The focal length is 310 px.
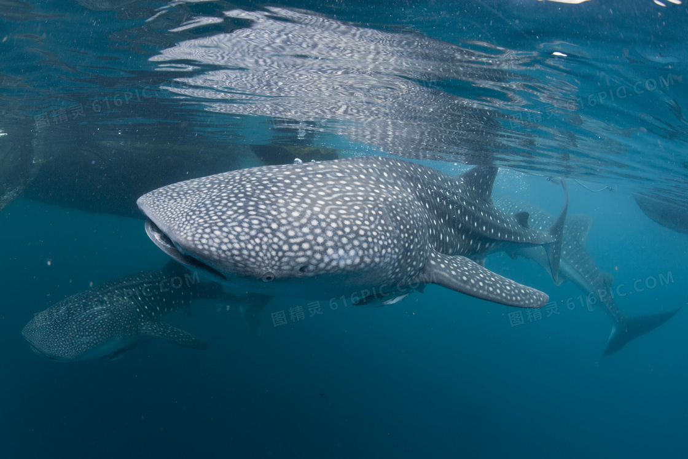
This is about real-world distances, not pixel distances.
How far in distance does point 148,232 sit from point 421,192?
3.47m

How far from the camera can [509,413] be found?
14852mm

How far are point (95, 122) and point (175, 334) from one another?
11.7 m

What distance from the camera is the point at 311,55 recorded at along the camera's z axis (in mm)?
6328

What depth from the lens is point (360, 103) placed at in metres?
9.41

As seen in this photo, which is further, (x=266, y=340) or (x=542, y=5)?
(x=266, y=340)

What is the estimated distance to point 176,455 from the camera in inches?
324

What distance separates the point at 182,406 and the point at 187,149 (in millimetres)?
12493

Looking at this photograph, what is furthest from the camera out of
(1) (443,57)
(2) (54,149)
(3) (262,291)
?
(2) (54,149)

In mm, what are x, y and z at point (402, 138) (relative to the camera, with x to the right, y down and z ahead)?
(2478, -3881, 13305)

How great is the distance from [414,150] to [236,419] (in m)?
13.6

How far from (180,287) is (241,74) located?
18.3 ft

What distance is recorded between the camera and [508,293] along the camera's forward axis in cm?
390

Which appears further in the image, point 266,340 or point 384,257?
point 266,340

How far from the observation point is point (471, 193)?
5949 mm

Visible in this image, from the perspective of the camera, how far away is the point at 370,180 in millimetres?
3789

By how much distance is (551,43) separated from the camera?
5.34 m

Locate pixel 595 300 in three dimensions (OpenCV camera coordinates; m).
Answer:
(10.68, 3.03, 13.23)

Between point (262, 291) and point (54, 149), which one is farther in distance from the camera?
point (54, 149)

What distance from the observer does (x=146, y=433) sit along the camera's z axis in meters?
8.73

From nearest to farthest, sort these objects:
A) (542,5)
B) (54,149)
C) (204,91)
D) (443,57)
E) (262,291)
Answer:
(262,291)
(542,5)
(443,57)
(204,91)
(54,149)

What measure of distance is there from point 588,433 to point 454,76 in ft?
70.7

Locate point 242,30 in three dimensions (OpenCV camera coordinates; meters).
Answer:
(-1.80, -3.53, 5.53)
